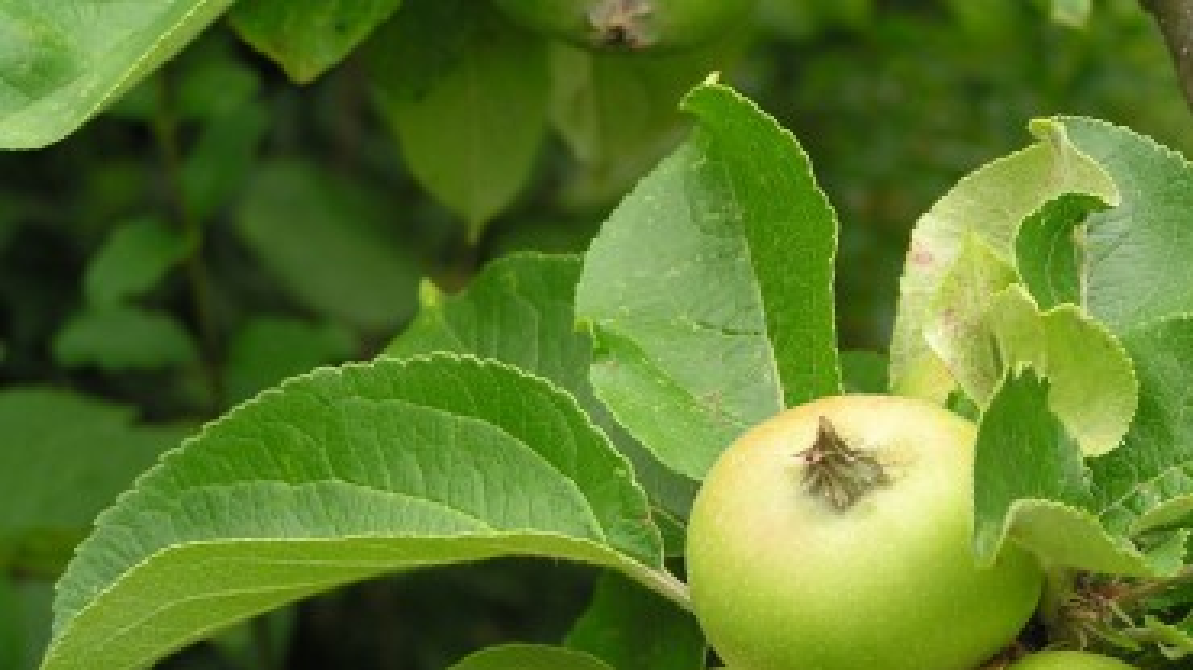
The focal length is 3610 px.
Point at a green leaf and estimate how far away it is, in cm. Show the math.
Location: (714, 288)
Endpoints: (678, 471), (752, 104)
Size in the image = √((752 - 678)² + (471 - 104)²) = 374 px
Real size ≈ 5.5 cm
Distance = focal length · real size / size in the image = 3610 · 5.5 / 374 = 53.1 cm
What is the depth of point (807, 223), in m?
0.52
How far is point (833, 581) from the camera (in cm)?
45.8
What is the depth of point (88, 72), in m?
0.54
